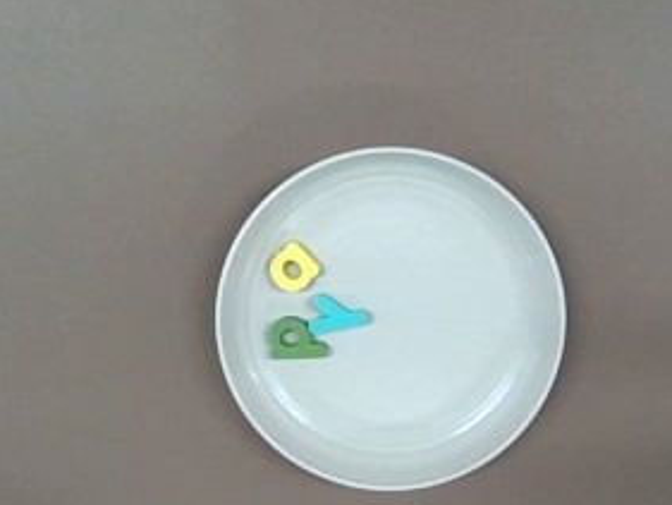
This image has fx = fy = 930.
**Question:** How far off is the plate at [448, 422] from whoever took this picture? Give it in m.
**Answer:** 0.549

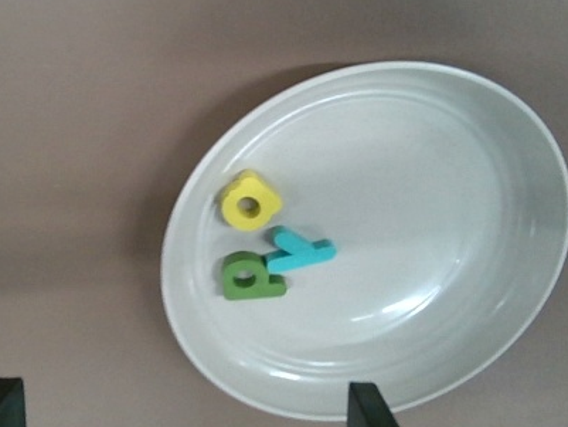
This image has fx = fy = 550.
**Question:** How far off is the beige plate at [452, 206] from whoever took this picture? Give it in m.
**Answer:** 0.284

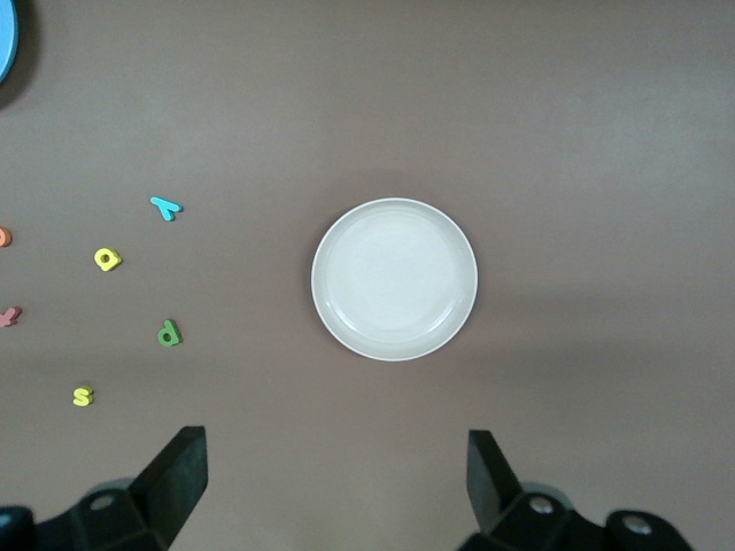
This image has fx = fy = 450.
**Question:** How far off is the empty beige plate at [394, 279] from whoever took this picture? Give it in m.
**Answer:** 0.551

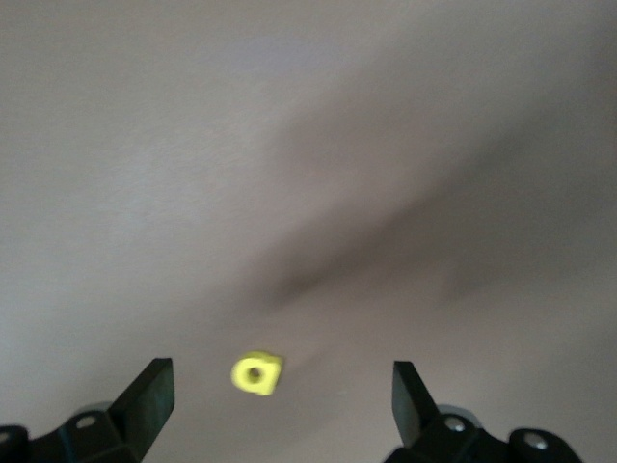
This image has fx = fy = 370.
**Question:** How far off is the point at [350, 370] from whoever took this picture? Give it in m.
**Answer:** 0.230

